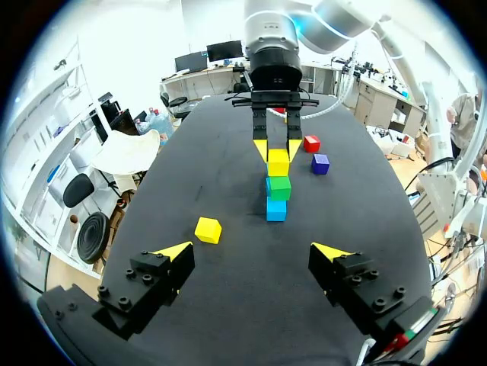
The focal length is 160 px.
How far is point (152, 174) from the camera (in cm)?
36.6
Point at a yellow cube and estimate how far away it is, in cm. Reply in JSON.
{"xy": [278, 164], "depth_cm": 23.0}
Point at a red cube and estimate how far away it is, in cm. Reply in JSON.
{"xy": [312, 141], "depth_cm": 35.3}
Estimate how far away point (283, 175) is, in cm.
24.3
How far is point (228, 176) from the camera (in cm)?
33.9
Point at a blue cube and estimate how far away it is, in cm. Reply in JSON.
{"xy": [276, 207], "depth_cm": 24.6}
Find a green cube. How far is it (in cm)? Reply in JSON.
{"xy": [279, 183], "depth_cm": 23.9}
